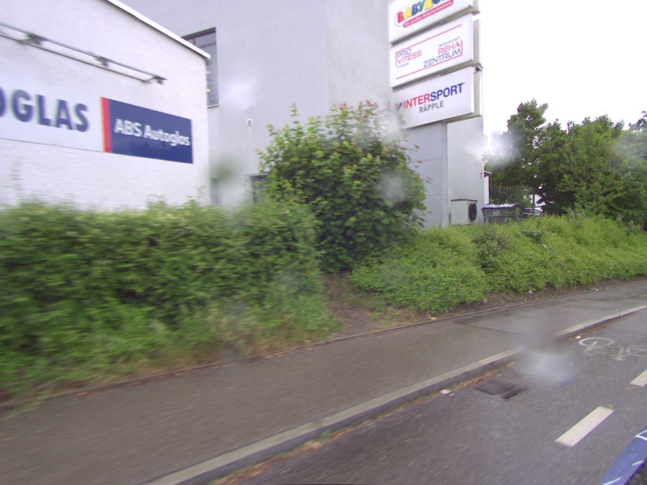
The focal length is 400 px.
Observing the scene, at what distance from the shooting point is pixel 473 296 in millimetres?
8066

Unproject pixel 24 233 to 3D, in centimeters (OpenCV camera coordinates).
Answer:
(-283, -9, 382)

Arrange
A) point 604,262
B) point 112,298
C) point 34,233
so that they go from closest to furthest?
point 34,233, point 112,298, point 604,262

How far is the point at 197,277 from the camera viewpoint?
4.97 m

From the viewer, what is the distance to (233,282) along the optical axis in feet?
17.5

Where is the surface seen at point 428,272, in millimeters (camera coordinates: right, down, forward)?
(1984, 541, 7553)

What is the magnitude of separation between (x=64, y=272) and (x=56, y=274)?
0.06 metres

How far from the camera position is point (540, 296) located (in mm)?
9674

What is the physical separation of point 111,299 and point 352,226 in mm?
4599

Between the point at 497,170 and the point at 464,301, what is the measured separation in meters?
17.2

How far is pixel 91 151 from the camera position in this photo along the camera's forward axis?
7498mm

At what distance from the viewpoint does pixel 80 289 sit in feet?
13.3

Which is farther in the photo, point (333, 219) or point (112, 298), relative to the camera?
point (333, 219)

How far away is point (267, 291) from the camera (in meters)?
5.72

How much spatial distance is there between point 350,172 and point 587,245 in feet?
34.3

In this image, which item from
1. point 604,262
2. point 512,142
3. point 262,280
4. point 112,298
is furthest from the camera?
point 512,142

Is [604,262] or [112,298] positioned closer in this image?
[112,298]

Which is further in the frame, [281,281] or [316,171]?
[316,171]

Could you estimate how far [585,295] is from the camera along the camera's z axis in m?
10.8

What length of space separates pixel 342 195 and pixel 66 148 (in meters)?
5.05

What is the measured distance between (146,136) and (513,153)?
19.4m

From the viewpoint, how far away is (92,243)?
4164 mm

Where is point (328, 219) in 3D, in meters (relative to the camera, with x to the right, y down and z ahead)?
(0.10, -0.45, 8.06)
